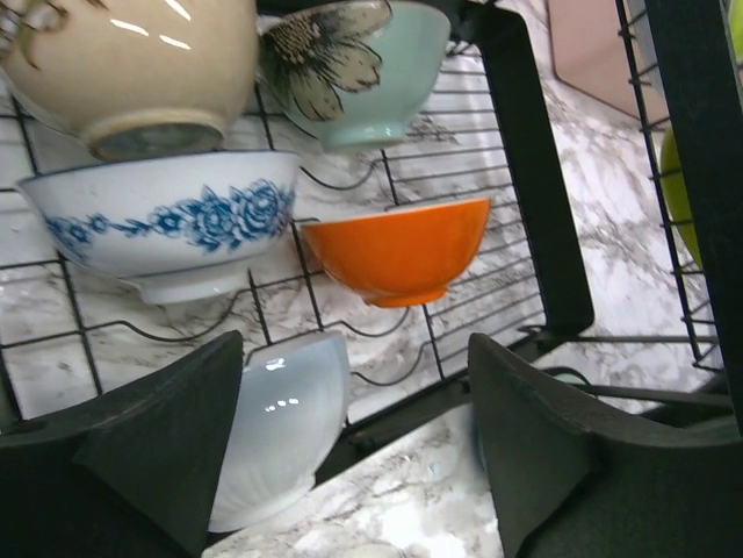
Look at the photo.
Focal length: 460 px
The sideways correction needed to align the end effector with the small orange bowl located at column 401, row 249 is 2 cm to the right.
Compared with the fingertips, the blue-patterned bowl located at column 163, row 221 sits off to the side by 7 cm to the left.
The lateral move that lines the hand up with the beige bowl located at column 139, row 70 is 8 cm to the left.
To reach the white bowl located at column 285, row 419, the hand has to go left.
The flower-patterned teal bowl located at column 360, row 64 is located 16 cm from the end effector's fingertips.
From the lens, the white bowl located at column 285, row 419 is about 18 cm away.
